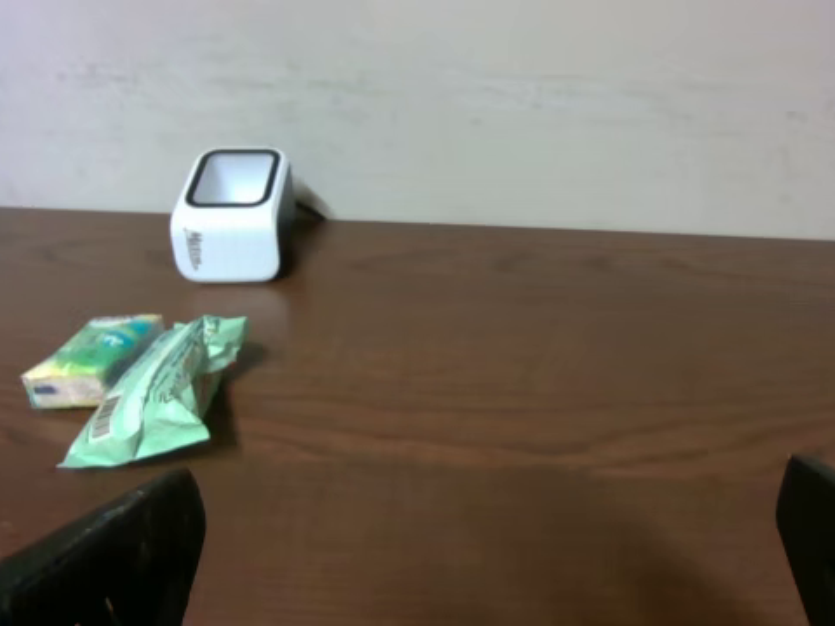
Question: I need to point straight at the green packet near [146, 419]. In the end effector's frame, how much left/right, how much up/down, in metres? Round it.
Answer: To line the gripper up with the green packet near [146, 419] in its own frame, it should move 0.18 m to the left and 0.11 m down.

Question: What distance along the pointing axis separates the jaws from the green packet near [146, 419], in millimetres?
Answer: Counting only the direction the gripper points, the green packet near [146, 419] is ahead of the jaw tips by 173 mm.

